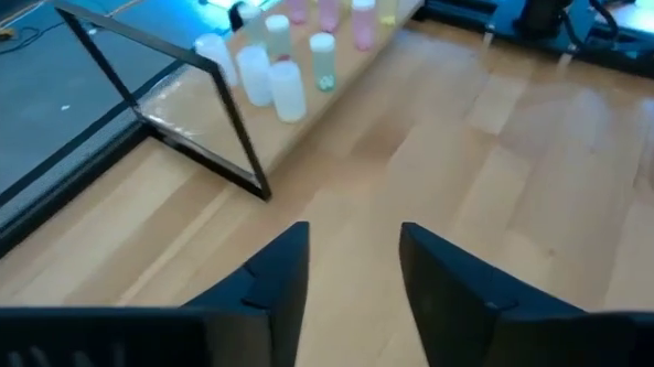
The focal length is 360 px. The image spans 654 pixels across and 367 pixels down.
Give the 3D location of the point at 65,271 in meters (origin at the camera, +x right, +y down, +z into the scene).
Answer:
(-0.270, 0.091, 0.361)

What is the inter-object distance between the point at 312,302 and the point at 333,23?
14.44 inches

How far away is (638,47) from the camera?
1.517ft

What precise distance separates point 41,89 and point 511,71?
7.770 ft

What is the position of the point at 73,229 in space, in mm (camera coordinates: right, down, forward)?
(-282, 52, 389)

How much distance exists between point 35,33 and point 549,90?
9.742 ft

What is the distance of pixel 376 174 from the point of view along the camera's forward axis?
0.408 meters

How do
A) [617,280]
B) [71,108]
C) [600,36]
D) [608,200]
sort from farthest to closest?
[71,108], [600,36], [608,200], [617,280]

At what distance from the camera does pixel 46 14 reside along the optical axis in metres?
2.400

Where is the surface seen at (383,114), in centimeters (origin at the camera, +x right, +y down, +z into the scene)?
(7.2, -9.0, 46.2)

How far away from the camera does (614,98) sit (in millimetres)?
452

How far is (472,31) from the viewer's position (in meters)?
0.550

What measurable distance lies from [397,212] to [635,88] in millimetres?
366

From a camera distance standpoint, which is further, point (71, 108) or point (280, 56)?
point (71, 108)

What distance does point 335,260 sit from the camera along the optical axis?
352 mm

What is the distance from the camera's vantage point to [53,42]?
2.195 meters

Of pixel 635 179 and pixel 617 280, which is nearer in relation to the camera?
pixel 617 280

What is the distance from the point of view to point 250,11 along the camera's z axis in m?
0.430

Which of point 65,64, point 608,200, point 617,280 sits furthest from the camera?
point 65,64

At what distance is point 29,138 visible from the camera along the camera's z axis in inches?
67.77

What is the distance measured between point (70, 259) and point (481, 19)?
626 mm

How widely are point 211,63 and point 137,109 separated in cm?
23.3

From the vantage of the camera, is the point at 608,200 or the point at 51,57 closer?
the point at 608,200
